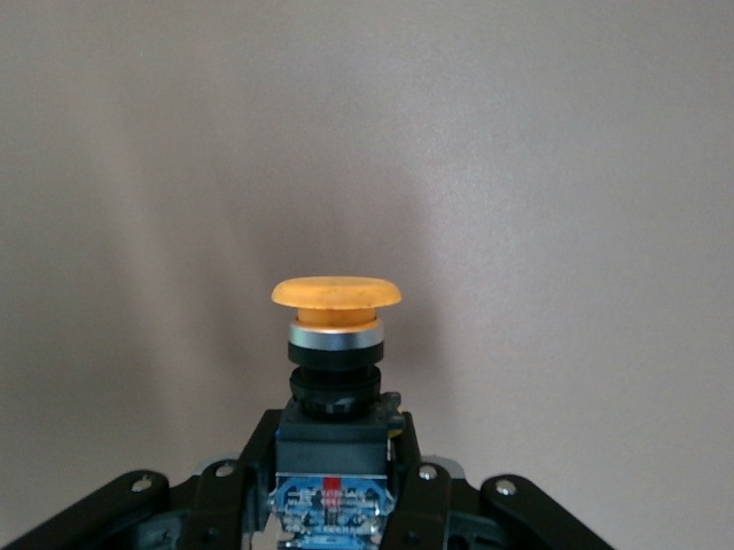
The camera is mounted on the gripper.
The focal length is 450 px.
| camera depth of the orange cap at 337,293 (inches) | 5 |
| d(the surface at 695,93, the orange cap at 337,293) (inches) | 7 |
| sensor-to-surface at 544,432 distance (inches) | 9 |
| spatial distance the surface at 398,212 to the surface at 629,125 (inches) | 4 |
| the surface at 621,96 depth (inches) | 8 |
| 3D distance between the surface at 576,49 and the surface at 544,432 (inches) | 7 |
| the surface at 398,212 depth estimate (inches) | 8 |
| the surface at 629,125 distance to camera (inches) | 8 |
